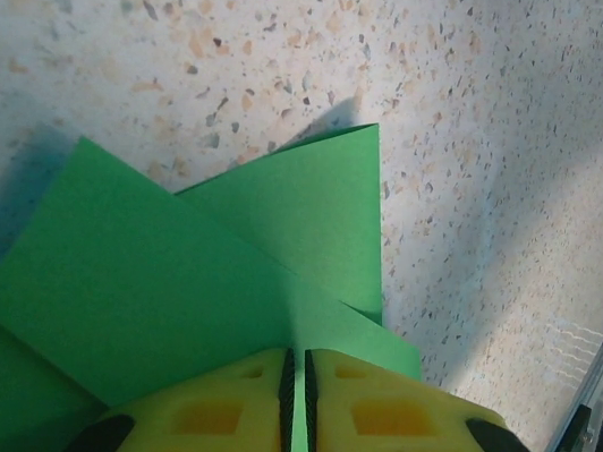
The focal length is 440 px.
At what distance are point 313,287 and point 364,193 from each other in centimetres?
2.4

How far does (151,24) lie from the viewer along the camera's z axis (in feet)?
0.19

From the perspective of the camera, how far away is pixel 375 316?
11.6cm

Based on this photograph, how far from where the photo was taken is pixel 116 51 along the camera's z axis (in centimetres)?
5.6

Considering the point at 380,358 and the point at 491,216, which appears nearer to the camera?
the point at 380,358

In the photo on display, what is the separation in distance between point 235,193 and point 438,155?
7.3cm

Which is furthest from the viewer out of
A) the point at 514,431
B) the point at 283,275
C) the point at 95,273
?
the point at 514,431

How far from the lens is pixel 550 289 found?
0.26 metres

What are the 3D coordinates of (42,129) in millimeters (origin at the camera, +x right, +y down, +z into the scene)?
(-32, -12, 53)

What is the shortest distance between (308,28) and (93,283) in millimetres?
57

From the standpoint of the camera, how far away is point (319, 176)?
8.7 cm

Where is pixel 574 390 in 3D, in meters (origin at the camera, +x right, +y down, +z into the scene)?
(0.258, 0.155, 0.424)

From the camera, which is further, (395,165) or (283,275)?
(395,165)

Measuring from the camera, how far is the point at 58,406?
62mm

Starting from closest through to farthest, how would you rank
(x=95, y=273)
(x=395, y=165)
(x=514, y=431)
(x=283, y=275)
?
1. (x=95, y=273)
2. (x=283, y=275)
3. (x=395, y=165)
4. (x=514, y=431)

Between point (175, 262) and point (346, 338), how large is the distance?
53mm

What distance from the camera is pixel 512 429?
280mm

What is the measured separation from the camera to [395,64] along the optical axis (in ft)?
0.33

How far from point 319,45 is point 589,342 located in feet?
1.52

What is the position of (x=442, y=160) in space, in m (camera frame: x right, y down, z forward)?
(0.041, -0.019, 0.128)

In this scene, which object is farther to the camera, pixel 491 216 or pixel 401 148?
pixel 491 216

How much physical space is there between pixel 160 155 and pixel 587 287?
0.39 m

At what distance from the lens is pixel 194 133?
6.8cm
